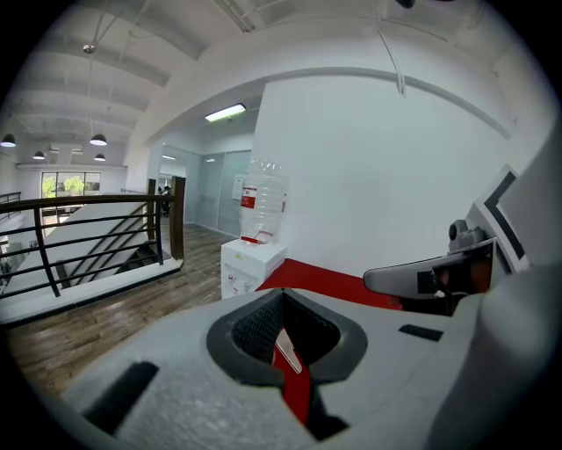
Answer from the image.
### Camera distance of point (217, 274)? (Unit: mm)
Close to 1741 millimetres.

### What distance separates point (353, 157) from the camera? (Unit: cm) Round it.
Maybe 66 centimetres.

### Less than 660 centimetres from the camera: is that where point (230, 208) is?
Yes.

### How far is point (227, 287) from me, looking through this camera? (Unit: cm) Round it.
The depth is 73 centimetres.

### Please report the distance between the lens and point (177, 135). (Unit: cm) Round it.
288 centimetres or so.

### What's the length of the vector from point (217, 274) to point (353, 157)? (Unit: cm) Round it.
Close to 205 centimetres.

